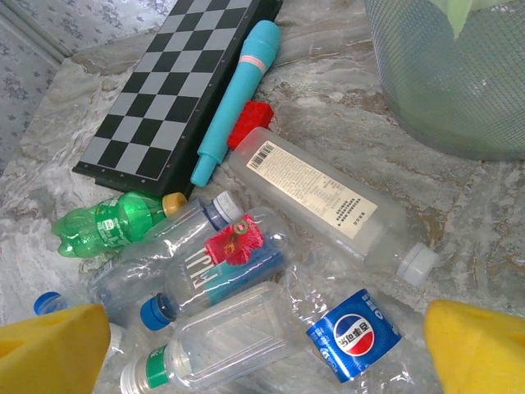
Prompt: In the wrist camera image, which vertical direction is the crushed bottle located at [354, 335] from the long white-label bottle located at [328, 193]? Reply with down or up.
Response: down

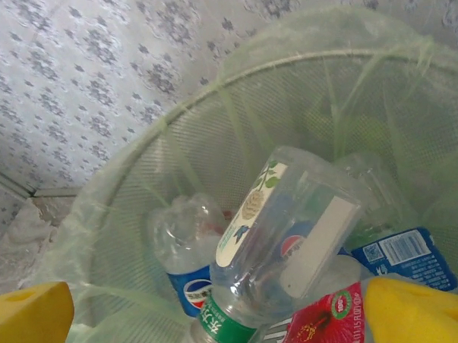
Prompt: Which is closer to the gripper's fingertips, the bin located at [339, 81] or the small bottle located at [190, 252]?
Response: small bottle

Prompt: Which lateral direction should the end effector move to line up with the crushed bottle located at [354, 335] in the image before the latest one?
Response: right

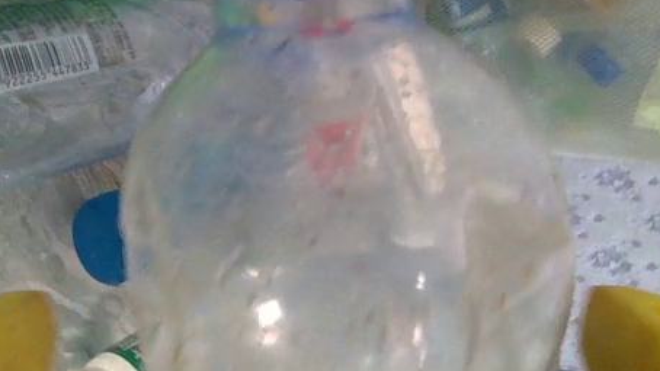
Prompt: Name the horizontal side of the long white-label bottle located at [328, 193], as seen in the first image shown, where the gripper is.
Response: left

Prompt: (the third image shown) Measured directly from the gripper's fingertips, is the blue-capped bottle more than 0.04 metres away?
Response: nope

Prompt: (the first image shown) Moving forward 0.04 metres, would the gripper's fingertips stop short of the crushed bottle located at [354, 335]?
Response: yep

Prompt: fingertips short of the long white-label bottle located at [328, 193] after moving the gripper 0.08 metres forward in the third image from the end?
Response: yep

